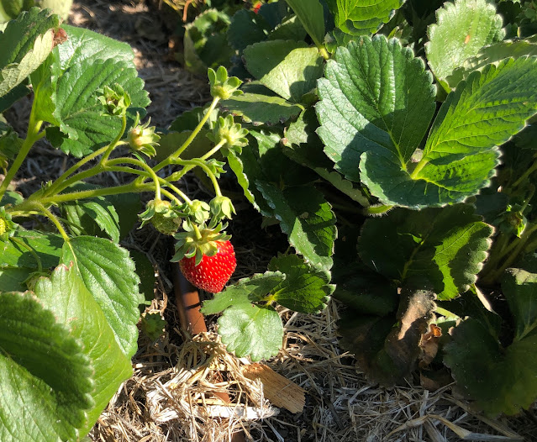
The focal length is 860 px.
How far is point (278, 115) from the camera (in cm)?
44.5
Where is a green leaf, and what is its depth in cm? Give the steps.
Position in the image: (87, 333)
Edges: (57, 267), (113, 395)
Size in the image = sqrt((113 - 57)^2 + (395 - 267)^2) = 140 px
Real size ≈ 6.0 cm
Depth = focal length * real size / size in the image = 860 * 6.0 / 140 = 36.9 cm
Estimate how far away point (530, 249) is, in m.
0.478
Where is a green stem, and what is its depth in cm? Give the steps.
Position in the image: (188, 139)
Edges: (156, 171), (218, 98)
Size in the image = sqrt((218 - 156)^2 + (171 - 98)^2) = 96 px
Real size ≈ 4.3 cm
Depth = focal length * real size / size in the image = 860 * 4.3 / 96 = 38.5 cm
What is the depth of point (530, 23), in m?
0.504
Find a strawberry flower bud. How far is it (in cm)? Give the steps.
Position in the image: (143, 138)
Edges: (136, 114), (151, 156)
Size in the image = sqrt((151 - 136)^2 + (156 - 114)^2) = 45 px
Real size ≈ 1.9 cm
Depth = focal length * real size / size in the image = 860 * 1.9 / 45 = 36.3 cm
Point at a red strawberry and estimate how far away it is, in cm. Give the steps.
Position in the image: (211, 268)
Edges: (188, 280), (234, 256)
Size in the image = sqrt((234 - 188)^2 + (280 - 256)^2) = 52 px
Real size ≈ 2.5 cm
Depth = focal length * real size / size in the image = 860 * 2.5 / 52 = 41.3 cm
